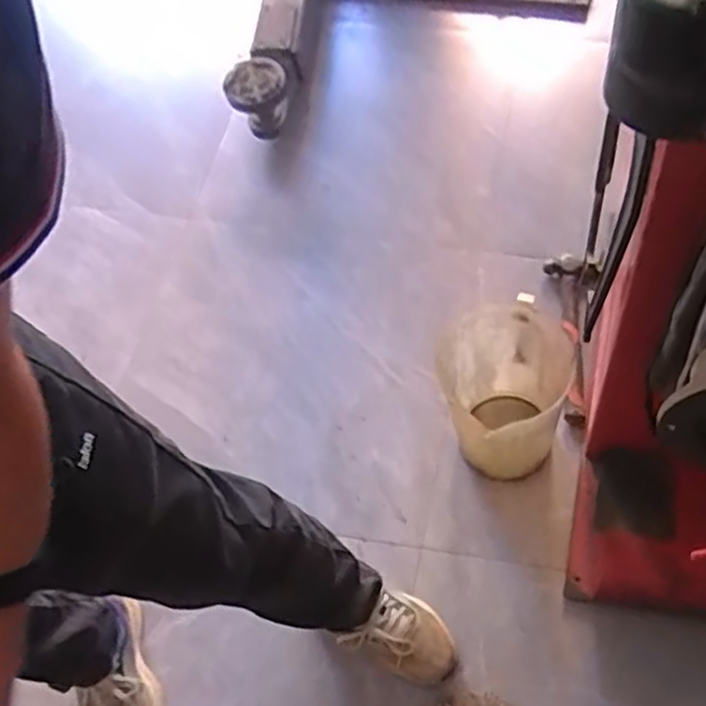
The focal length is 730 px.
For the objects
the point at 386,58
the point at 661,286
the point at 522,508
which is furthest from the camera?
the point at 386,58

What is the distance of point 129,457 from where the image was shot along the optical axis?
1.946 feet

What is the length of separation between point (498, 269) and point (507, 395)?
0.276 meters

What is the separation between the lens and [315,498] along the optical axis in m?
1.180

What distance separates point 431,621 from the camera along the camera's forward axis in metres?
1.026

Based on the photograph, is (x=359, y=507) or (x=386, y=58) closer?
(x=359, y=507)

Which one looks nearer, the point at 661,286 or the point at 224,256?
the point at 661,286

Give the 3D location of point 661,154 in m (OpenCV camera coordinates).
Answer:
(0.263, -0.167, 0.611)

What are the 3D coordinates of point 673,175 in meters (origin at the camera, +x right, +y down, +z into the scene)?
(0.280, -0.154, 0.622)

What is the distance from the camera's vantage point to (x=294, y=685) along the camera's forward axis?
1.033m

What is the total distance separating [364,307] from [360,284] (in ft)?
0.195

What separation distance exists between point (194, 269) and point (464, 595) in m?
0.805

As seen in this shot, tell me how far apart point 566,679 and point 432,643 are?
0.199m

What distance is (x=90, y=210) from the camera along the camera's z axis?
1530mm

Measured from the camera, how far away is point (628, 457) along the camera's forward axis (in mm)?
1014

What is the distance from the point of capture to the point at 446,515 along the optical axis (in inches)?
44.90

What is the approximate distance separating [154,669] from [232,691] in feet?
0.380

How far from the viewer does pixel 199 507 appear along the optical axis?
66.7cm

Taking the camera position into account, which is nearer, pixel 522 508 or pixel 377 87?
pixel 522 508

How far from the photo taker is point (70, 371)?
1.893 ft

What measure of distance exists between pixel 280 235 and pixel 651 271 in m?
0.854

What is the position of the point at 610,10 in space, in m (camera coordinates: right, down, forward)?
(0.517, -0.674, 1.483)

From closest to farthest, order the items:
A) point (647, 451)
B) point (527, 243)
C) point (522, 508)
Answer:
point (647, 451)
point (522, 508)
point (527, 243)
